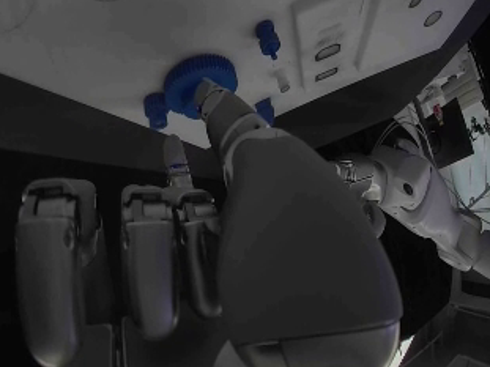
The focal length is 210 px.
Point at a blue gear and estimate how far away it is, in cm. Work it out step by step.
Location: (180, 85)
Edge pixels: (169, 105), (227, 61)
Size in pixels = sqrt((227 - 169)^2 + (105 - 61)^2) = 73 px
True size ≈ 5.2 cm
Distance from the camera = focal length * true size / size in pixels = 210 * 5.2 / 73 = 15.0 cm
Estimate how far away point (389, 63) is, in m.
0.214
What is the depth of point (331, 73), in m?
0.195
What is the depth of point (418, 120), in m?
1.145
